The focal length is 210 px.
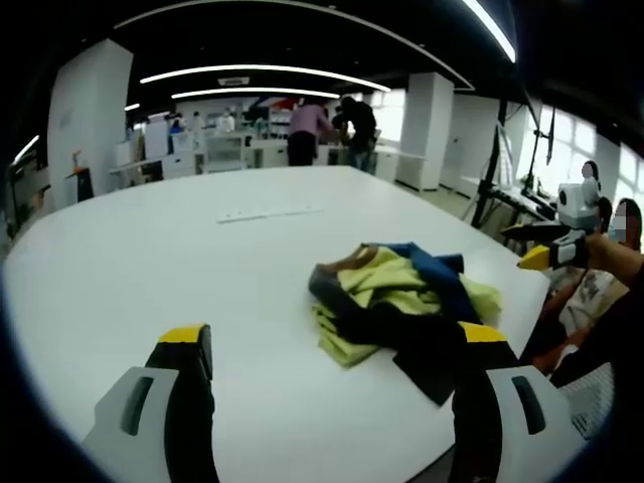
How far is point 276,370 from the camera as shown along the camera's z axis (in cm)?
19.5

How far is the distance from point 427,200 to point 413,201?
307.7 cm

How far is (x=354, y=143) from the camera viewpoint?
7.666 ft

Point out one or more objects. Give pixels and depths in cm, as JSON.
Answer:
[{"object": "broad white counter", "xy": [152, 262], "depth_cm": 31.3}, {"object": "thin white strip", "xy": [269, 212], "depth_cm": 55.3}]

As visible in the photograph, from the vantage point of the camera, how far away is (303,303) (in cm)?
29.3

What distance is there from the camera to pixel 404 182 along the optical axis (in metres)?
4.279

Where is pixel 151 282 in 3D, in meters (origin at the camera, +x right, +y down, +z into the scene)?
(-0.313, 0.078, 0.269)

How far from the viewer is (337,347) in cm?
22.5

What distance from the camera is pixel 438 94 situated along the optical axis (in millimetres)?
3154

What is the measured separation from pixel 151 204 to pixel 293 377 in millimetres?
745

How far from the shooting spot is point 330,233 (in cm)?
48.4

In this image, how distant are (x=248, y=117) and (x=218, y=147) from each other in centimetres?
390.0

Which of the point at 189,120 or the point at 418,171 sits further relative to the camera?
the point at 189,120

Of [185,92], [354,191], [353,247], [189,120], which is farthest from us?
[189,120]

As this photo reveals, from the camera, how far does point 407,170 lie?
4048 millimetres

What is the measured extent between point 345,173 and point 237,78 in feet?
19.054

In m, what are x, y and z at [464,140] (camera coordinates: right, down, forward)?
(2.956, -2.155, 3.702)

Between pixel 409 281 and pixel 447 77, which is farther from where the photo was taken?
pixel 447 77
